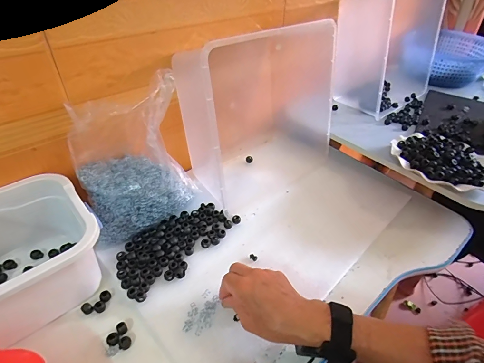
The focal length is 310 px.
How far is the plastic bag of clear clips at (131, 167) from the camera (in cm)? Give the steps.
Edge pixels: (66, 104), (115, 244)
Actual size ≈ 24.0 cm
Size in the image = √((115 − 66)² + (244 − 104)²) = 148 px
Distance = focal length × actual size ÷ size in the image = 310 × 24.0 ÷ 148 = 50.3 cm
